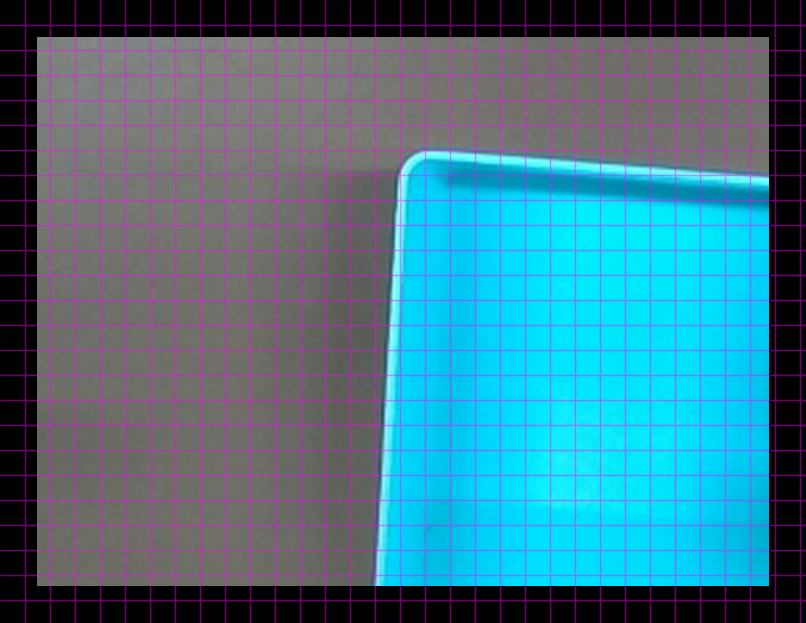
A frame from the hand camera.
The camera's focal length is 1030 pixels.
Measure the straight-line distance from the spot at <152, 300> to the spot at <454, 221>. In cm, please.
~18.1 cm.

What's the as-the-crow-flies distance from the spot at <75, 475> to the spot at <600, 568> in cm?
~31.4 cm.

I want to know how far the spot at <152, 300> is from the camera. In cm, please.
~61.3 cm.

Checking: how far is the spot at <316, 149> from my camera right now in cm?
~58.3 cm.

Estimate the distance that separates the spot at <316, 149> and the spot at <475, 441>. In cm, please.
~18.9 cm.

